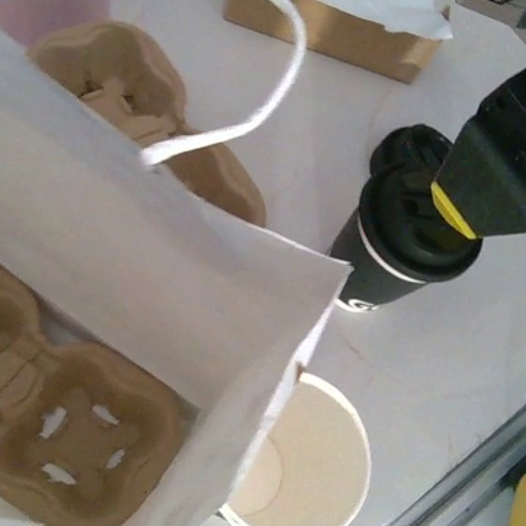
**In the unaltered camera image, is the brown cup carrier located at [6, 388] to the right or left of the gripper?**
left

**If I'm facing the camera, should I look to my right or left of the coffee located at [397, 250] to find the brown cup carrier located at [6, 388]?**
right

**Going from the bottom of the image toward the top, which do you get to later: the coffee located at [397, 250] or the brown cup carrier located at [6, 388]?**
the coffee

**Which side edge of the image, right or left, would the open white paper bag located at [122, 236] reach first if pushed sideways along the shortest route out?**
left

